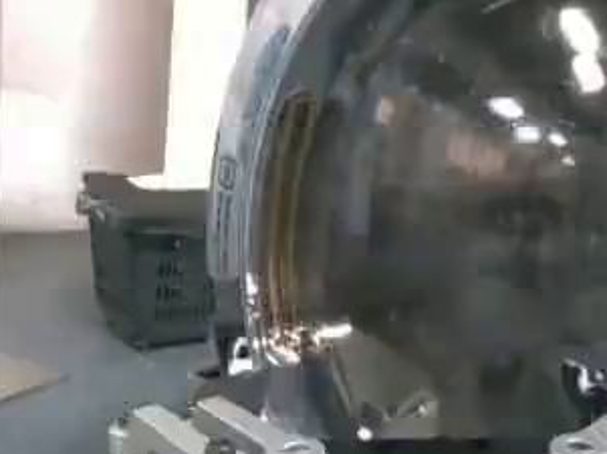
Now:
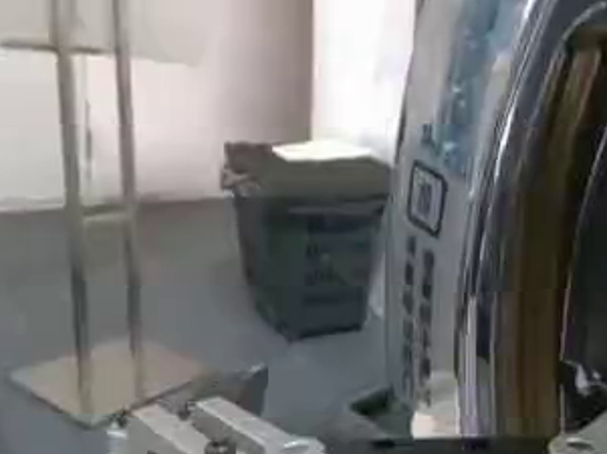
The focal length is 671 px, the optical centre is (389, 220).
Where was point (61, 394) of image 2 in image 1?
out of view
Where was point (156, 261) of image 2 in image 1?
[3, 284]
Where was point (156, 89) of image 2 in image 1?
[6, 118]
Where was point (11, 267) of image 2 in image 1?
out of view
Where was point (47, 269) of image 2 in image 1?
out of view
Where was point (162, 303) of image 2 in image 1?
[12, 320]
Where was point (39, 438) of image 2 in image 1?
out of view
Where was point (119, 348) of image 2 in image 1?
out of view
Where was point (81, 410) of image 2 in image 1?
out of view
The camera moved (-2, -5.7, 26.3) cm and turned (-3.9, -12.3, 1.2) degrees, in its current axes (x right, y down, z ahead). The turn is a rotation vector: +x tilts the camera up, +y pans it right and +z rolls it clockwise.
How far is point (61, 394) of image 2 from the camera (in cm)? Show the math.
Match in image 1: out of view, so can't triangulate
Depth ≈ 127.1 cm
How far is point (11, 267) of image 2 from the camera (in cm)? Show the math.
Match in image 1: out of view, so can't triangulate
Depth ≈ 202.5 cm
